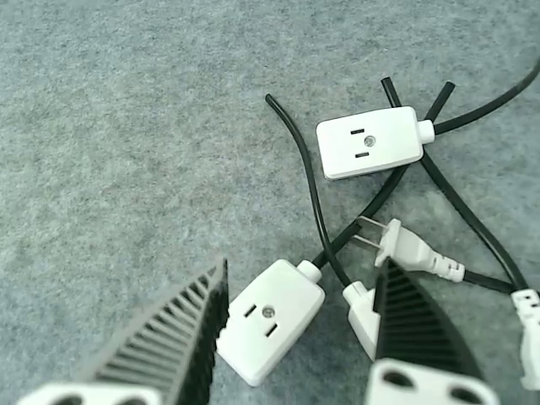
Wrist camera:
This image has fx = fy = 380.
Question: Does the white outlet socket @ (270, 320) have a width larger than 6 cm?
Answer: no

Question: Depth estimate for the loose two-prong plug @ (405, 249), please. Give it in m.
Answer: 0.178

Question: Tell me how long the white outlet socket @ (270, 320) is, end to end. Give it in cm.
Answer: 5.7

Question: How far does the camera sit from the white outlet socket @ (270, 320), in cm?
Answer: 16.1

